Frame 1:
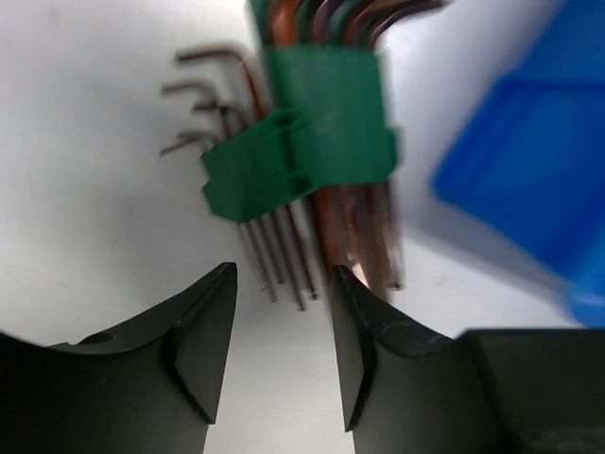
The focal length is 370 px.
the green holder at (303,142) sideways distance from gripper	right 8 millimetres
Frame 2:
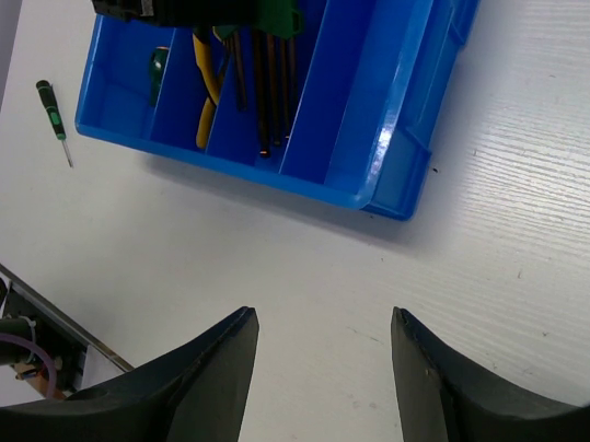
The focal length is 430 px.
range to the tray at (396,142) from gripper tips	155 millimetres
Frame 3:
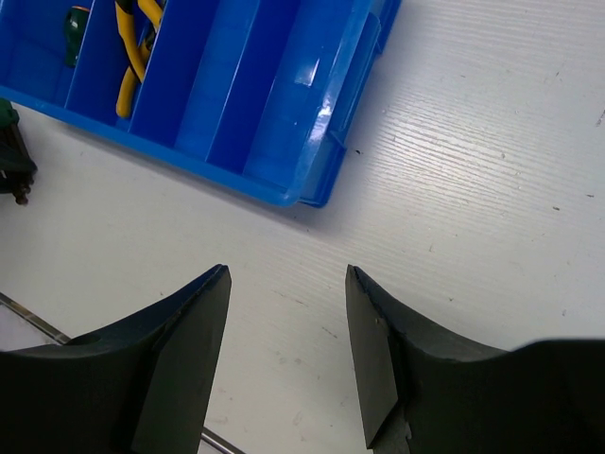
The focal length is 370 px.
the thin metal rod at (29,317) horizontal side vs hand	left
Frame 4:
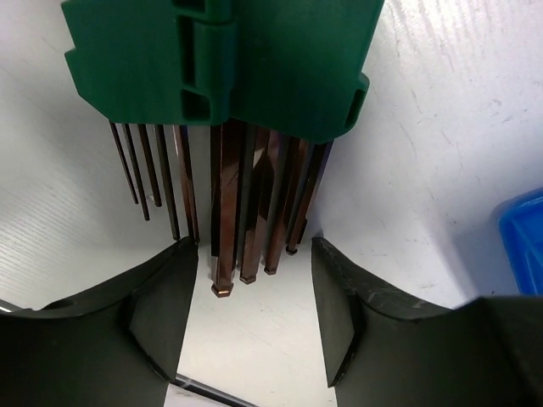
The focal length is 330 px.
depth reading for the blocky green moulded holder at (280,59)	80 millimetres
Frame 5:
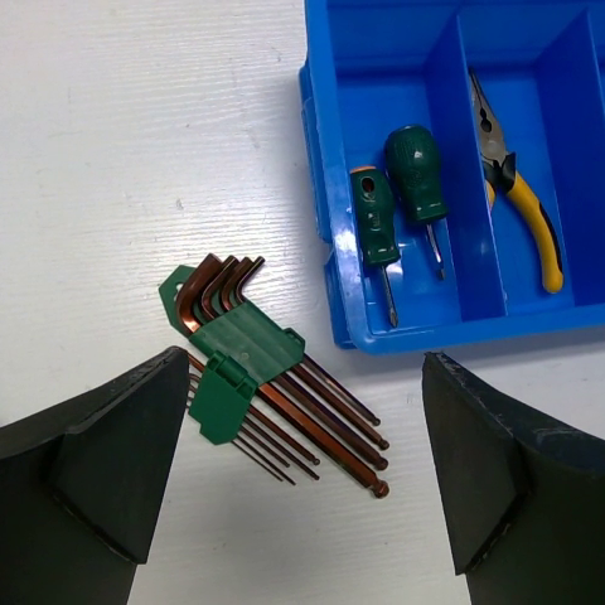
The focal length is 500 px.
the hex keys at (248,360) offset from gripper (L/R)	left 38 millimetres
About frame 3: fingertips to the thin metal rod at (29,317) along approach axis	117 millimetres
